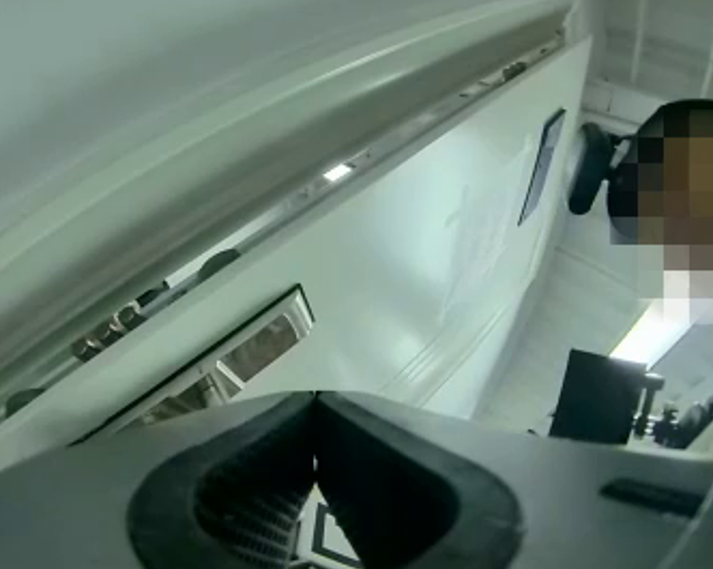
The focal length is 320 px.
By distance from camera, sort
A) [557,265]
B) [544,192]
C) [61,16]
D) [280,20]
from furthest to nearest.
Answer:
[557,265] > [544,192] > [280,20] > [61,16]

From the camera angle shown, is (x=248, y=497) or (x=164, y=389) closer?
(x=248, y=497)

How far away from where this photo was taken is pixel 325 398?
10.3cm

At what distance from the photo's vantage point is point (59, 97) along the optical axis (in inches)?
5.09

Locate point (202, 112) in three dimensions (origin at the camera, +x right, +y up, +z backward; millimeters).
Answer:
(-108, 122, -193)

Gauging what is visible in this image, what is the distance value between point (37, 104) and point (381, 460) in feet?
0.839

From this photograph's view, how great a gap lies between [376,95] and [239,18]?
0.498ft

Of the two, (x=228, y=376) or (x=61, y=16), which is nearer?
(x=61, y=16)

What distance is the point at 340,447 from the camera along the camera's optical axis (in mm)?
97

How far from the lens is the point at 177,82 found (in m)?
0.175

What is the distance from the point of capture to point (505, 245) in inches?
29.55

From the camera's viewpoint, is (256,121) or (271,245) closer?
(256,121)

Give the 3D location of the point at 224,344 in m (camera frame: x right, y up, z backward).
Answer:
(-0.120, -0.058, -0.285)

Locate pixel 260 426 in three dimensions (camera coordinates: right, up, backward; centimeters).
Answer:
(-2.5, -4.0, -8.6)

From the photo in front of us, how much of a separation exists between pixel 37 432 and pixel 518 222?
35.49 inches

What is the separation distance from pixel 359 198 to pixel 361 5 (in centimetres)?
18.9

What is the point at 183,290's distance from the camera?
0.239 metres

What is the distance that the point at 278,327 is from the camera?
0.324 metres

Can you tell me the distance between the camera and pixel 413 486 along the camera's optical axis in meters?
0.073

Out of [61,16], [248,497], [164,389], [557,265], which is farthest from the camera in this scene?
[557,265]

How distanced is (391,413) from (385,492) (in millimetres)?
22

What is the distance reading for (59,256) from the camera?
0.566 feet

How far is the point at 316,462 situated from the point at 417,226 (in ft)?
1.157
